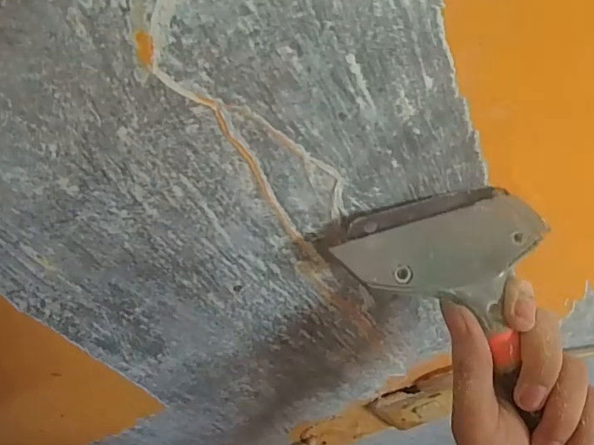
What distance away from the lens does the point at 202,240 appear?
24.2 cm

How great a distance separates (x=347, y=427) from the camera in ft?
1.463

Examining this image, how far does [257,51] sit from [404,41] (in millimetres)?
54

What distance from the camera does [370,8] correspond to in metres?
0.170

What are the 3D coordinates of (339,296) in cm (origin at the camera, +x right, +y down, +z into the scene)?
(2.4, 4.2, 29.1)

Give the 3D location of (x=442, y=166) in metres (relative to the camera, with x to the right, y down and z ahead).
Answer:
(0.067, -0.026, 0.231)

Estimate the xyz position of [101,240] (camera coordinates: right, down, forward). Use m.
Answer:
(-0.095, 0.006, 0.232)

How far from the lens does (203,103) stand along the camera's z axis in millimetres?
190

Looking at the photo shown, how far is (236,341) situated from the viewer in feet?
1.017

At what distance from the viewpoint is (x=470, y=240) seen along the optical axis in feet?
0.764

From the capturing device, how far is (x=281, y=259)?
0.259 m

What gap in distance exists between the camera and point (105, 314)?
27.2 centimetres

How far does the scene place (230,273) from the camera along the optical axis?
262 millimetres
